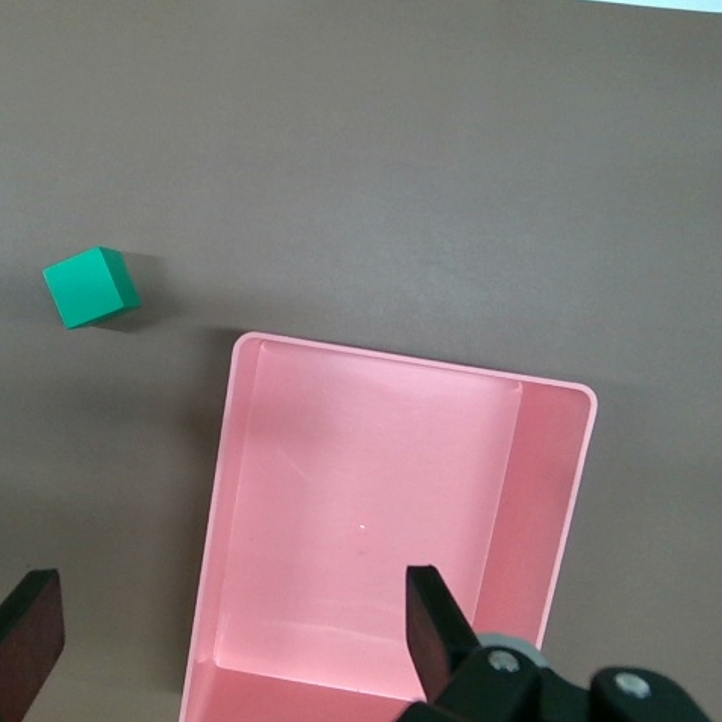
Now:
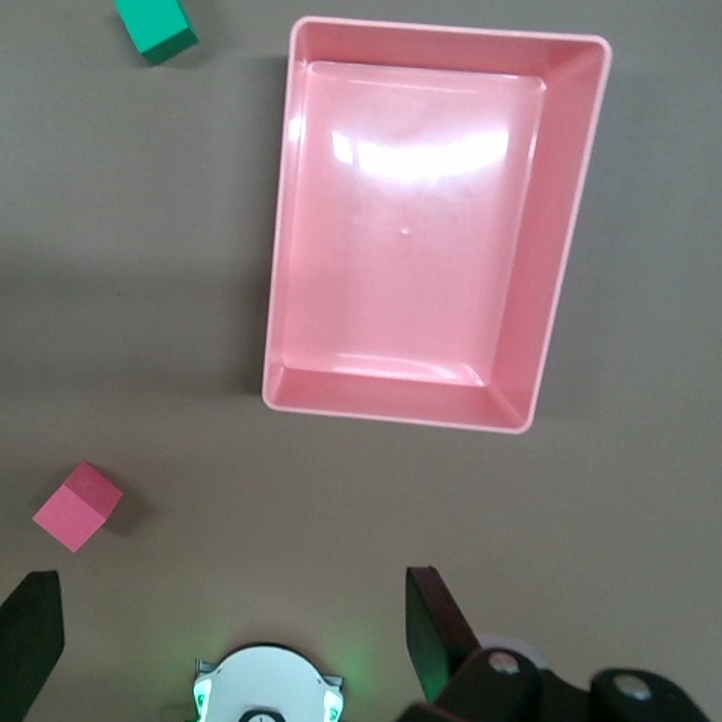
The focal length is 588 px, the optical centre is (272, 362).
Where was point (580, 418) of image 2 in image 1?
out of view
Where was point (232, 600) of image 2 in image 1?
out of view
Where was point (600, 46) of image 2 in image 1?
[585, 394]
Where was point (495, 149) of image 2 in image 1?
[467, 445]
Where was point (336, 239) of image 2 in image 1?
[283, 529]
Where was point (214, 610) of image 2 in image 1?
out of view
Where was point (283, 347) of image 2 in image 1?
[215, 643]
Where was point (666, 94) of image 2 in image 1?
[653, 407]
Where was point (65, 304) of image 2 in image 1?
out of view
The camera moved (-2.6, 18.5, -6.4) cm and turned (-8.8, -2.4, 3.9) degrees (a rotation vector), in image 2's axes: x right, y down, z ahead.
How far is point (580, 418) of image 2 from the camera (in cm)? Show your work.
Match in image 1: out of view, so can't triangulate
Depth ≈ 61.5 cm
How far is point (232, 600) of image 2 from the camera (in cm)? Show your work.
Match in image 1: out of view, so can't triangulate
Depth ≈ 71.1 cm
